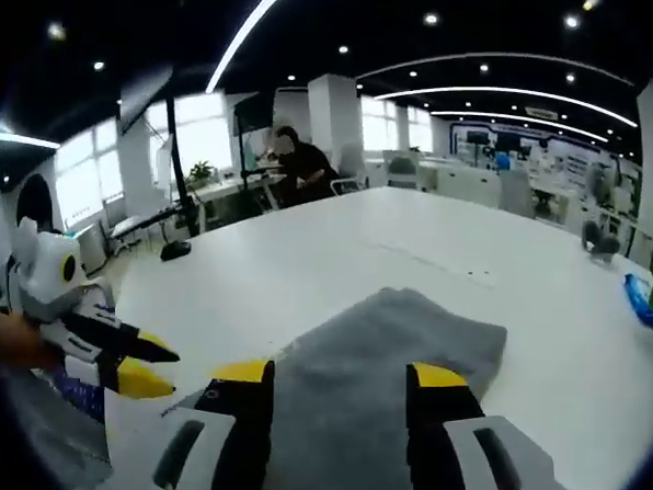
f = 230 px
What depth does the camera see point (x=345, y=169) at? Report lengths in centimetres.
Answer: 214.9
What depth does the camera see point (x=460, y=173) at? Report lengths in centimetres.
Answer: 206.7
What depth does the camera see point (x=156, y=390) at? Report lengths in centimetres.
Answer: 16.3
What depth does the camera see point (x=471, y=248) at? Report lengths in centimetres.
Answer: 44.3
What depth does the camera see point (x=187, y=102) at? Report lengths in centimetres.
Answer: 290.5
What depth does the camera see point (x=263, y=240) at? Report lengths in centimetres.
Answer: 57.9
